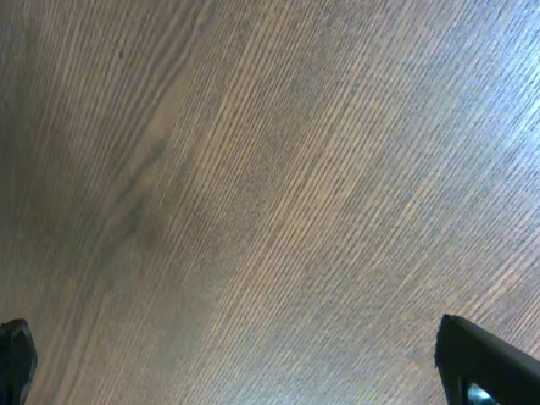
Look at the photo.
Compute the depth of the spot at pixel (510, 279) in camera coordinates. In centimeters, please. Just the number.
20.8

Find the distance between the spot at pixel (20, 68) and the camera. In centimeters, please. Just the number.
20.2

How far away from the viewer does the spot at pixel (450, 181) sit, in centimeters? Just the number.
19.6

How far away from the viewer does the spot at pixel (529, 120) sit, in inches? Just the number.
7.3

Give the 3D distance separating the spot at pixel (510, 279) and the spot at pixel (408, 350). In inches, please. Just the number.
2.5

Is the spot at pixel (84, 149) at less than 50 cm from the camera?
Yes

